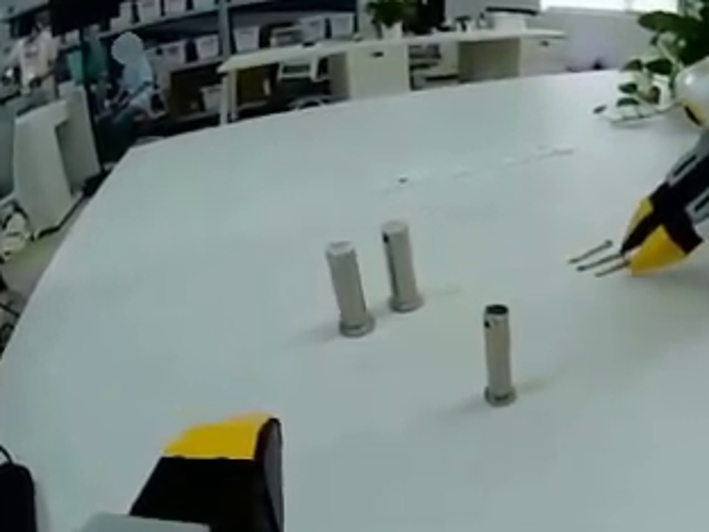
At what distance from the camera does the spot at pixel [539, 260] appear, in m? 0.388 m.
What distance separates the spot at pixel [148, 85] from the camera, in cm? 432.2 cm.
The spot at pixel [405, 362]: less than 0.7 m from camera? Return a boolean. True
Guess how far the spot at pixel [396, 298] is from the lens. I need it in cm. 35.7 cm.
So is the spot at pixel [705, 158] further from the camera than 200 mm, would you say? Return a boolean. True
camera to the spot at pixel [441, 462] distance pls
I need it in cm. 23.6 cm.
